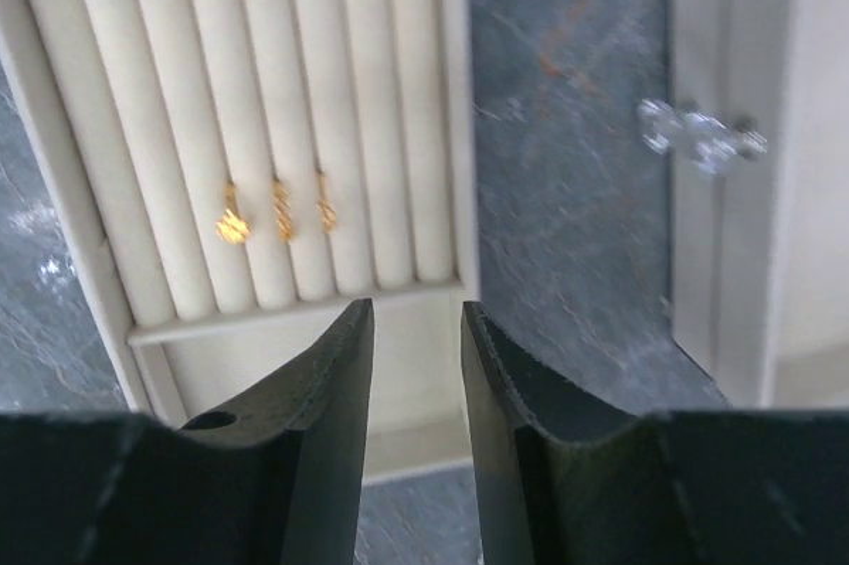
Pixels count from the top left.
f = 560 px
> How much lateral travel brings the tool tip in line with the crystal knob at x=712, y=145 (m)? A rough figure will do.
Right: 0.09 meters
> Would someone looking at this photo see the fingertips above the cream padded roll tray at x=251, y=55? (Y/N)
N
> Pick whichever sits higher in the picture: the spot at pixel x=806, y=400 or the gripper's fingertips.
The gripper's fingertips
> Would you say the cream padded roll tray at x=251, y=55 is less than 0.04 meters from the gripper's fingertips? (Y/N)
N
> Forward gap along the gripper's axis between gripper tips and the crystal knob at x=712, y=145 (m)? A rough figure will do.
0.05 meters
